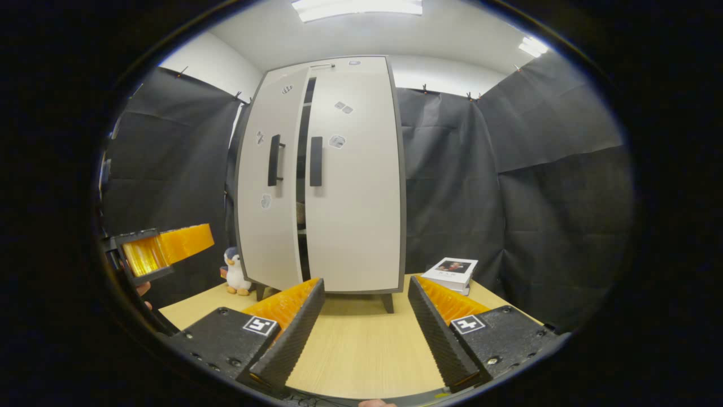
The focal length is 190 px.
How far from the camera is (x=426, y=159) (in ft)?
3.297

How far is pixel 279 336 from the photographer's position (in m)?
0.061

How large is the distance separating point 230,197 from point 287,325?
2.898 feet

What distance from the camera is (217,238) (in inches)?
25.91

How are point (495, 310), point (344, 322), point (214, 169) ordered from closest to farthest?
point (495, 310) → point (344, 322) → point (214, 169)

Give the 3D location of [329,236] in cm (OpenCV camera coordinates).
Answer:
(-8.4, 8.0, 43.9)

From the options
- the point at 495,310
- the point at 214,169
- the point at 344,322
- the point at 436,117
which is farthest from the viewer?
the point at 436,117

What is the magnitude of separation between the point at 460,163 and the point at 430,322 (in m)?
1.141

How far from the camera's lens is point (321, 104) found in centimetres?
42.8

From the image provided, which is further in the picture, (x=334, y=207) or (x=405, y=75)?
(x=405, y=75)

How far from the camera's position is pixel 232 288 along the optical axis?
50.2cm

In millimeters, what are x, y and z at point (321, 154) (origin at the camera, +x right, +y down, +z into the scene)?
(-98, -145, 407)

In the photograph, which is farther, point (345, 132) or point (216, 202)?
point (216, 202)

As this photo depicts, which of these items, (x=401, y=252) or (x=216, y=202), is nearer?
(x=401, y=252)

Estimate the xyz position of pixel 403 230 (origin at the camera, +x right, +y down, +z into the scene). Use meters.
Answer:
(0.106, 0.067, 0.467)

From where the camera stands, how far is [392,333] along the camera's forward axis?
0.374 metres

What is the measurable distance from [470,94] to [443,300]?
5.177 ft

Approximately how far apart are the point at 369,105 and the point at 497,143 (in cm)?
95.4

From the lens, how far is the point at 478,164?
0.960 meters

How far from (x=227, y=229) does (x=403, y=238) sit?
0.790 m

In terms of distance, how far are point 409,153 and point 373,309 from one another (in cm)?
92.8

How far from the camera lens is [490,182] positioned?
3.102 ft

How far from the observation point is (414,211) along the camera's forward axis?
3.436ft
